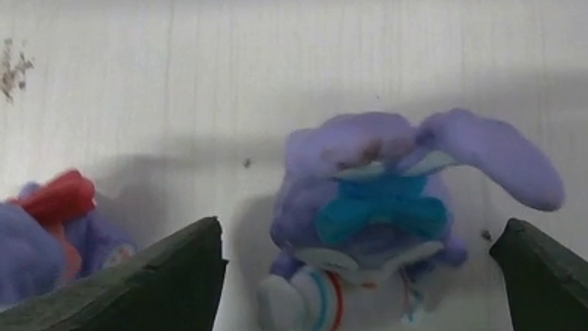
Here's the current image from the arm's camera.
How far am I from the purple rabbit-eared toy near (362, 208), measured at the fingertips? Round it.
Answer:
4 cm
